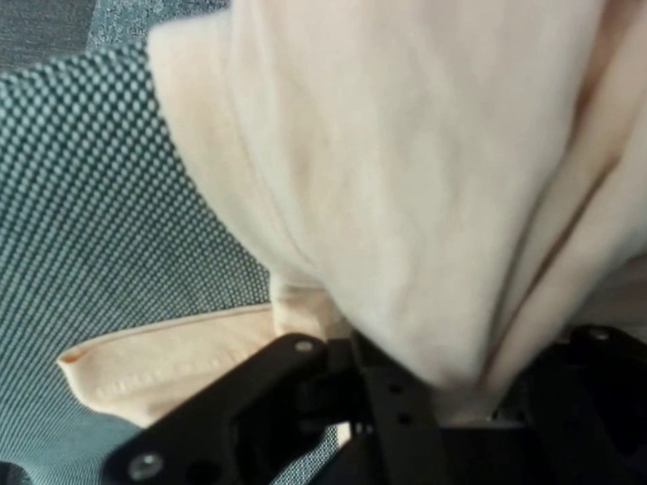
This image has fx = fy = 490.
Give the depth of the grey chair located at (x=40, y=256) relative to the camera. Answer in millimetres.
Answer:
125 millimetres
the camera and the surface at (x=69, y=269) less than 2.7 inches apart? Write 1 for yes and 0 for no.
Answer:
0
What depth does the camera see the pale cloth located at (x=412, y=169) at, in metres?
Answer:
0.101 metres
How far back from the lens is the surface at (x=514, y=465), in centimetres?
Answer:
8.7 centimetres
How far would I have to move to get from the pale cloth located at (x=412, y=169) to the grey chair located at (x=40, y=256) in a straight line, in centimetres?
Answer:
9.6 centimetres
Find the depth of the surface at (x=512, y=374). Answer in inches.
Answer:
4.1 inches
